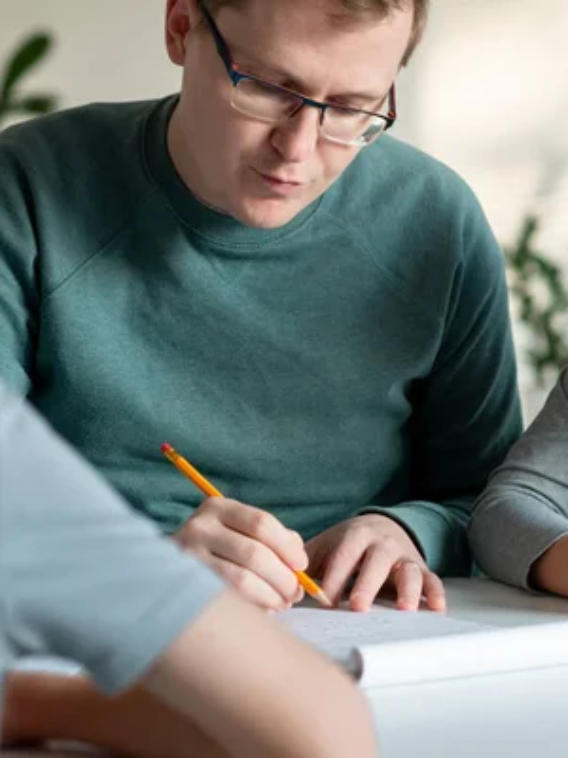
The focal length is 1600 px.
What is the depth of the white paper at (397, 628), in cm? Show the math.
Edge pixels: (286, 626), (492, 626)
True size ≈ 17.8 cm
Size in pixels = 492 − 286 = 206 px
Distance = focal length × true size ÷ size in pixels = 1600 × 17.8 ÷ 206 = 138.3 cm
